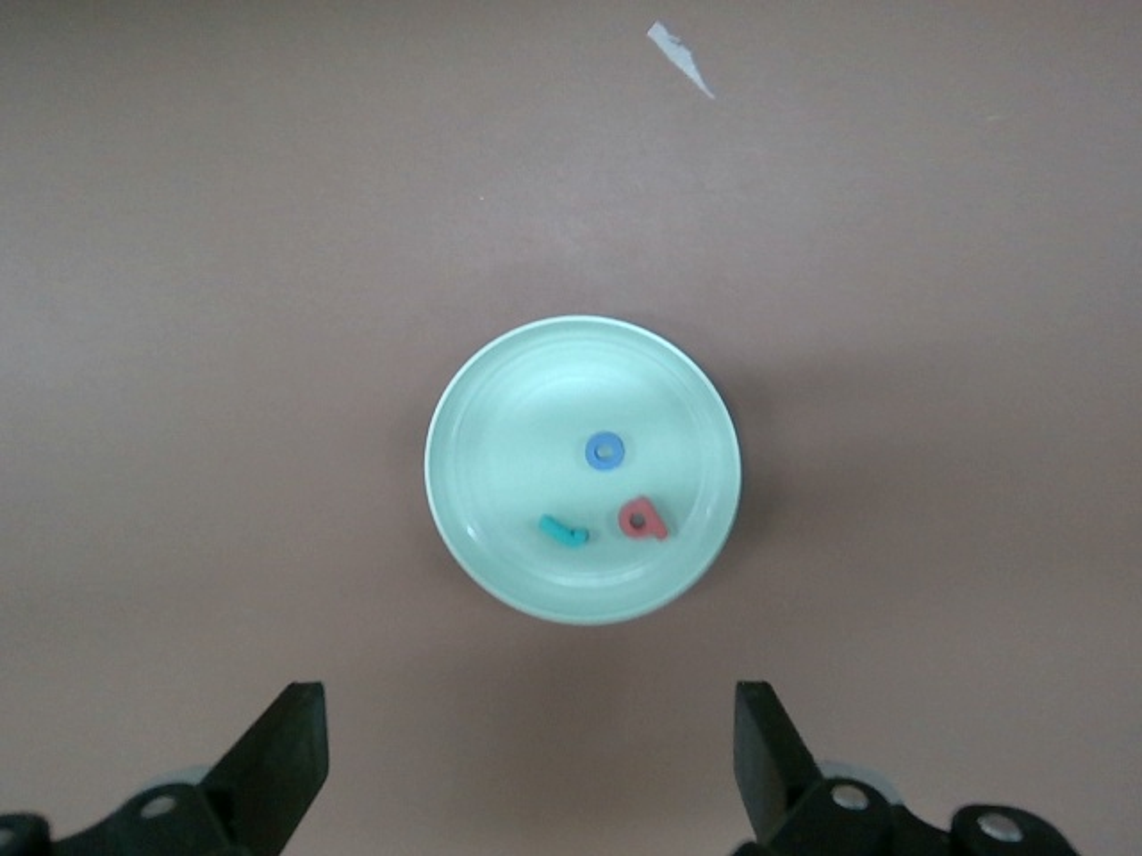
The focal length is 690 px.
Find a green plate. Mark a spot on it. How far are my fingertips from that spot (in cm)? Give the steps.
Where the fingertips would meet: at (533, 697), depth ≈ 16.4 cm
Green plate: at (518, 418), depth ≈ 44.5 cm
Ahead = object depth − fingertip depth = 44.5 − 16.4 = 28.1 cm
Right of the fingertips ≈ -2.7 cm
Down from the fingertips ≈ -7.4 cm
Straight-line distance = √(ahead² + right² + down²) = √(28.1² + (-2.7)² + (-7.4)²) = 29.2 cm
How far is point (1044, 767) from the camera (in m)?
0.47
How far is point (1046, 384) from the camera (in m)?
0.41
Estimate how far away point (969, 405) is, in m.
0.42
